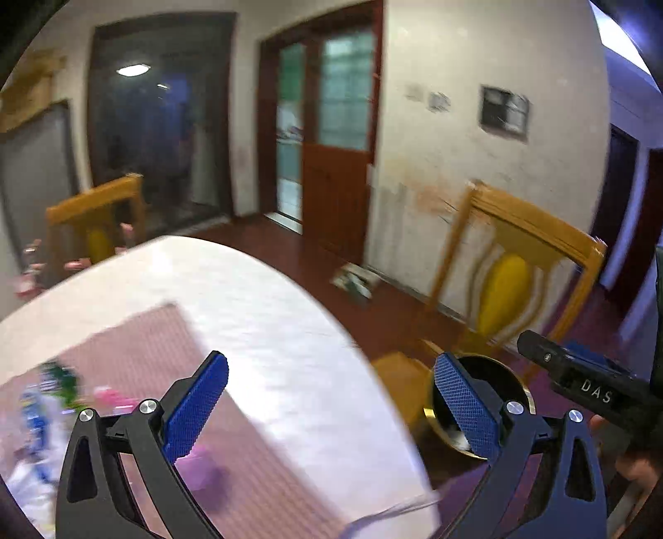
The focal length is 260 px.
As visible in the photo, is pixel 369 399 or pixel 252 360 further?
pixel 252 360

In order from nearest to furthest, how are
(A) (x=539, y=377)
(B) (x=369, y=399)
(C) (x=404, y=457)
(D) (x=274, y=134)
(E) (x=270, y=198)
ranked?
(C) (x=404, y=457)
(B) (x=369, y=399)
(A) (x=539, y=377)
(D) (x=274, y=134)
(E) (x=270, y=198)

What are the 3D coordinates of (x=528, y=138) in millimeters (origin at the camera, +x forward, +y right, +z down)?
(805, 957, -687)

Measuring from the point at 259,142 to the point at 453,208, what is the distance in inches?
86.40

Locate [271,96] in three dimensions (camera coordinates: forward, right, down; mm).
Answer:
(2224, -647, -2024)

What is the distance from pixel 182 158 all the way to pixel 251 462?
2.866 metres

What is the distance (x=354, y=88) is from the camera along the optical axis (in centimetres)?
158.6

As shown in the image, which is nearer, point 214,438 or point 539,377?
point 214,438

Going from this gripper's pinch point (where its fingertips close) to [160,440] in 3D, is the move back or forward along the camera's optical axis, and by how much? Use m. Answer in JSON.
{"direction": "back", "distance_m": 0.078}

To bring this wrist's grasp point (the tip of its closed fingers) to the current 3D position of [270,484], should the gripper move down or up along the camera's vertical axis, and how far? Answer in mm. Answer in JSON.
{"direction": "down", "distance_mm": 162}

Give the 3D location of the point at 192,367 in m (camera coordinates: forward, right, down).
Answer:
(0.291, -0.183, 0.116)

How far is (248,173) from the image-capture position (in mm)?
2597

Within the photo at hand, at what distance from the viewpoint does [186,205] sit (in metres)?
2.459

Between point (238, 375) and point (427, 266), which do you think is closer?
point (238, 375)

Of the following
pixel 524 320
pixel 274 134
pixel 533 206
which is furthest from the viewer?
pixel 274 134

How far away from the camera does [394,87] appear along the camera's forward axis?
46.96 inches

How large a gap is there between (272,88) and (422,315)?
2791mm

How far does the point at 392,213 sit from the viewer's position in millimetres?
1623

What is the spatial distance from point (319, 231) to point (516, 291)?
6.158ft

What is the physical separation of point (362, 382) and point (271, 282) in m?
0.253

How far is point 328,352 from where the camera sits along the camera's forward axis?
336 mm

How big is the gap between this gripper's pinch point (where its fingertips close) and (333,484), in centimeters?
17.3

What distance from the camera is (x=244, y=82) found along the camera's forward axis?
1.970 m

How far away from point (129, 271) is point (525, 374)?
1.022m

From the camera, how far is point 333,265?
2.040m

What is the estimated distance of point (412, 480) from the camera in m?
0.189

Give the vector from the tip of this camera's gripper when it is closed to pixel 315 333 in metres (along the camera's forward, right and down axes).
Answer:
(0.233, -0.021, 0.042)
